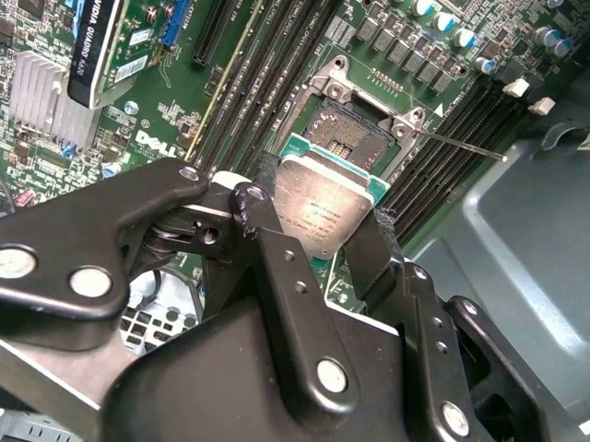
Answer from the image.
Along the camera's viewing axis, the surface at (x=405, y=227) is 10 in out.
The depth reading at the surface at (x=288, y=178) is 6 in.
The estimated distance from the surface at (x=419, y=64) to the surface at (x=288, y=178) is 4 in.
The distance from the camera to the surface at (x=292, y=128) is 9 in.
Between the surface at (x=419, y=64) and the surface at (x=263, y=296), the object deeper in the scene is the surface at (x=419, y=64).
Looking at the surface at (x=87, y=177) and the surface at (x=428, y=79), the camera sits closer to the surface at (x=428, y=79).
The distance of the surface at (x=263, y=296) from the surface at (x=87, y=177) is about 8 in.
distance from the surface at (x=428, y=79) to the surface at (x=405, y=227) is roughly 4 in
